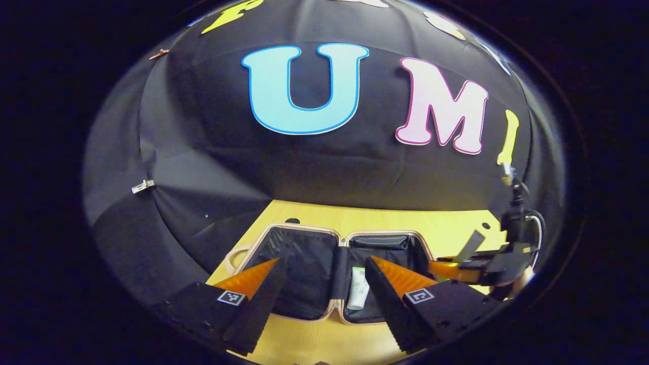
how far is the white-and-green tube at (358, 289) from the spot at (460, 210) in real life
[A] 83.3 centimetres
[B] 117.8 centimetres
[C] 58.9 centimetres
[D] 166.6 centimetres
[C] 58.9 centimetres
Between the spot at (218, 279) and the spot at (416, 257), what's the distance?
[A] 93.0 centimetres
[B] 22.2 centimetres
[C] 57.7 centimetres
[D] 35.8 centimetres
[C] 57.7 centimetres
Could you estimate how far the white-and-green tube at (358, 289) is from the camera?
[A] 28.9 centimetres
[B] 53.2 centimetres
[C] 15.7 centimetres
[A] 28.9 centimetres
Give me the range from the camera to the spot at (218, 279).
[A] 66.3 centimetres
[B] 33.1 centimetres
[C] 46.8 centimetres
[B] 33.1 centimetres
How far is the spot at (313, 256) from me, looking through this camera?
[A] 77.8 centimetres
[B] 39.2 centimetres
[B] 39.2 centimetres
